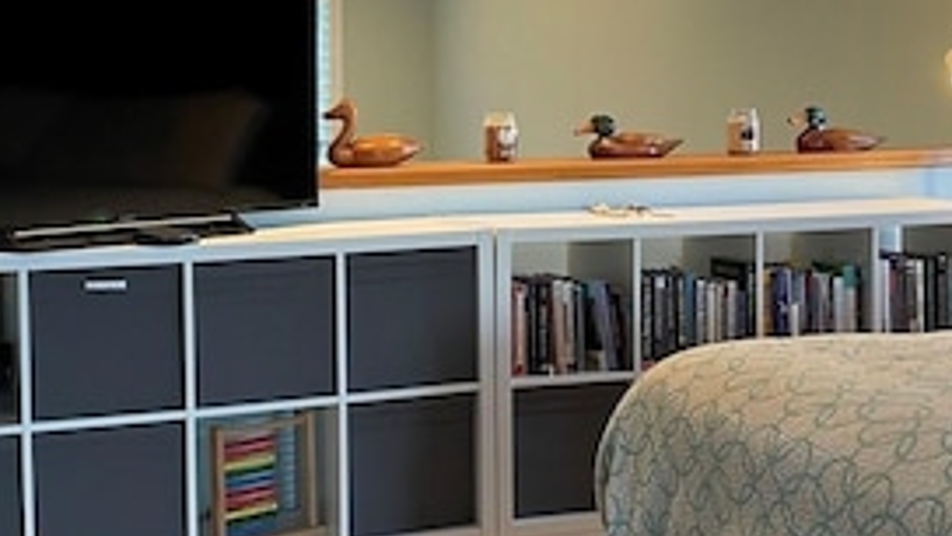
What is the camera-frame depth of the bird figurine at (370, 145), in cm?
425.2
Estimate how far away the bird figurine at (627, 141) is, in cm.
453.1
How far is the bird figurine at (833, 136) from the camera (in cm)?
473.0
